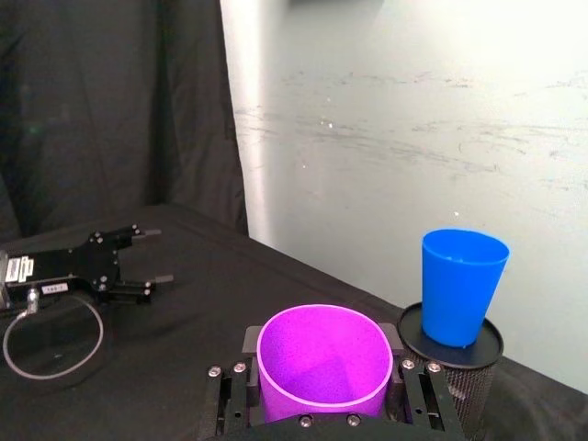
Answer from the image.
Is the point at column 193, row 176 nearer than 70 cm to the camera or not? No.
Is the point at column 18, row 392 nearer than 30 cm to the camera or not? No.
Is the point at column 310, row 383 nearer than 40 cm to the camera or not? Yes.
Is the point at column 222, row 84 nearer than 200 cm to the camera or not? Yes.
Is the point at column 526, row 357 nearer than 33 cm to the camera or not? No.
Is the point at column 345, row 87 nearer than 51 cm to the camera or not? No.
